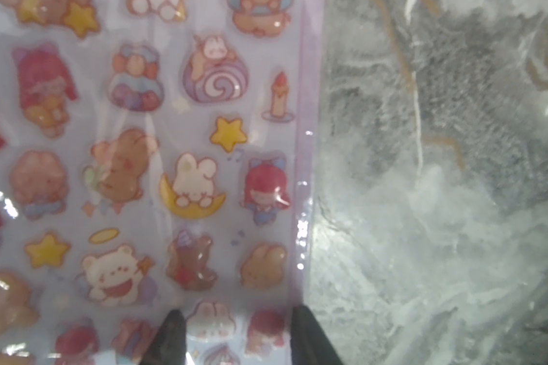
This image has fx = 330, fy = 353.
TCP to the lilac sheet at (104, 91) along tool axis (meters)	0.009
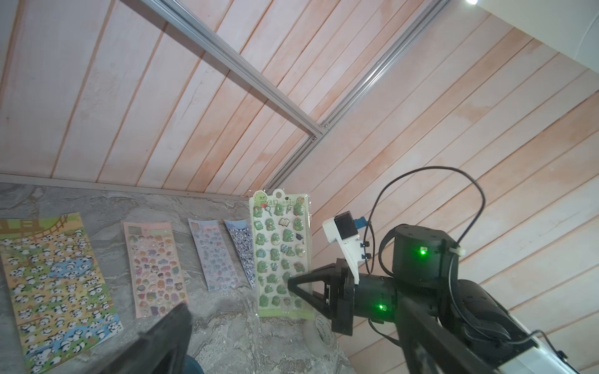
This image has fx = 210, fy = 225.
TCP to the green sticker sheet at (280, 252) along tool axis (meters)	0.189
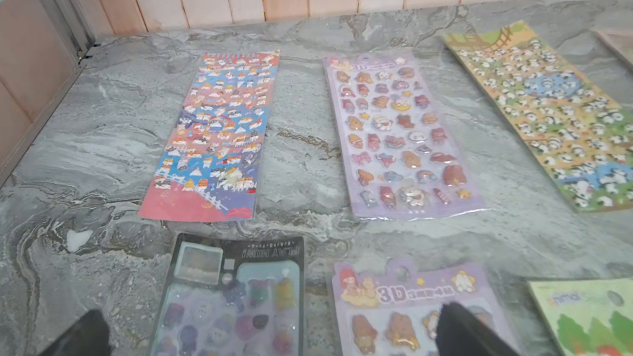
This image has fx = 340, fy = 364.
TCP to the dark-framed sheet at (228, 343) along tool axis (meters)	0.064
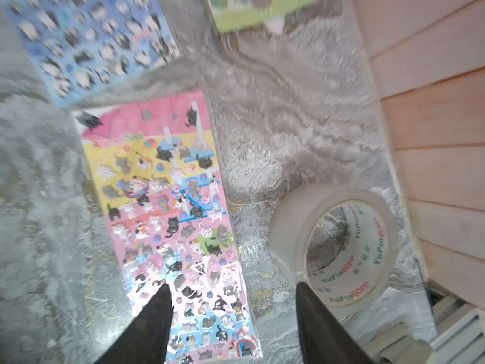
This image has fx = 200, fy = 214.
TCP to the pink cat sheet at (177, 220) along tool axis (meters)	0.078
